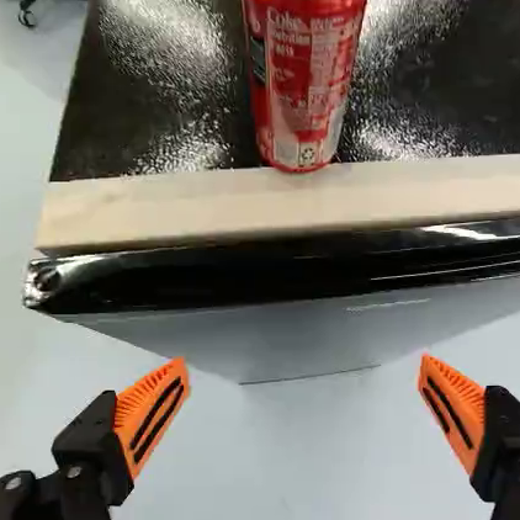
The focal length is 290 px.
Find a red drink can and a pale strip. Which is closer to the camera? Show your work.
Red drink can: pixel (303, 84), depth ≈ 15.1 cm
Pale strip: pixel (415, 192), depth ≈ 20.7 cm
Depths: 15.1 < 20.7
Answer: red drink can
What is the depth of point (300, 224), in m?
0.192
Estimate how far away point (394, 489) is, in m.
0.847
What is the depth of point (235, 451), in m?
0.849
